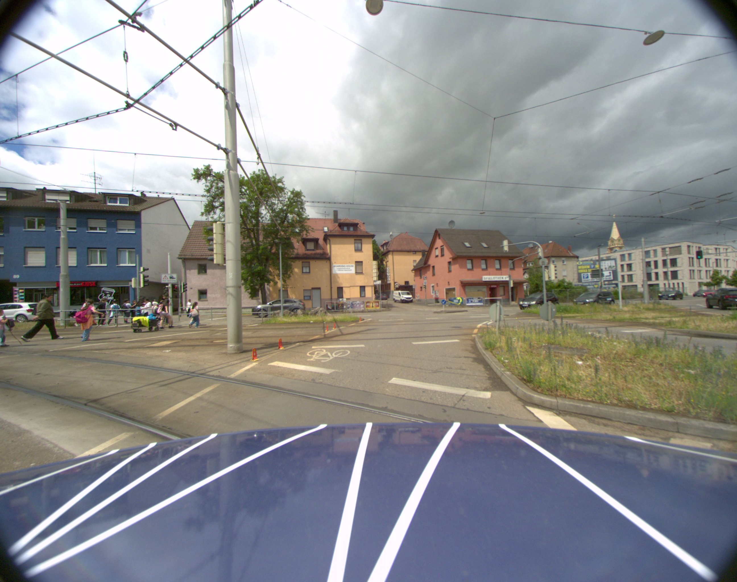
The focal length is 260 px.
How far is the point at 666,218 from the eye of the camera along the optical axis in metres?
11.9

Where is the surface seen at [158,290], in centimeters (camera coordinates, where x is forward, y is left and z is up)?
(2870, 2342, 41)

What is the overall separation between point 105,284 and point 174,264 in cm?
703

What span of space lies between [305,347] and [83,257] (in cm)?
2901

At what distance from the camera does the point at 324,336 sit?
10.4m

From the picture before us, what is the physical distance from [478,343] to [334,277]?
2260 centimetres

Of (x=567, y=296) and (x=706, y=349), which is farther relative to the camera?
(x=567, y=296)

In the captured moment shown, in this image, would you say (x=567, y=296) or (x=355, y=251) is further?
(x=567, y=296)

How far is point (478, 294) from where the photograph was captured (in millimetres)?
33536

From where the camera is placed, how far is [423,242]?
60181 millimetres

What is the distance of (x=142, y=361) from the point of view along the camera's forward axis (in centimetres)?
665

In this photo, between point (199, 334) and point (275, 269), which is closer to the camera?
point (199, 334)

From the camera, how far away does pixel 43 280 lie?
22.9 meters

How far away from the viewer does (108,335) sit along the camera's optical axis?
37.7 feet

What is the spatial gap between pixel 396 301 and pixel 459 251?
15149 millimetres

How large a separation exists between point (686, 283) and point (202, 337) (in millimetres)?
108976

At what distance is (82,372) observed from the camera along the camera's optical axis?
18.9 ft

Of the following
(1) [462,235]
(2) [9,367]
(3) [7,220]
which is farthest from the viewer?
(1) [462,235]

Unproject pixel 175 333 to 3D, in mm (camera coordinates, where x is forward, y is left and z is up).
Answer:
(11922, 8981, -1830)

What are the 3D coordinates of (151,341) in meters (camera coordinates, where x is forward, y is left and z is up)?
(9.73, 8.19, -1.77)

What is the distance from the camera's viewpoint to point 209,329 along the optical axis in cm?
1322

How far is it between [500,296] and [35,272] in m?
48.3

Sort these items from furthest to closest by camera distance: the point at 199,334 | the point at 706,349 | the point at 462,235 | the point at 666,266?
1. the point at 666,266
2. the point at 462,235
3. the point at 199,334
4. the point at 706,349
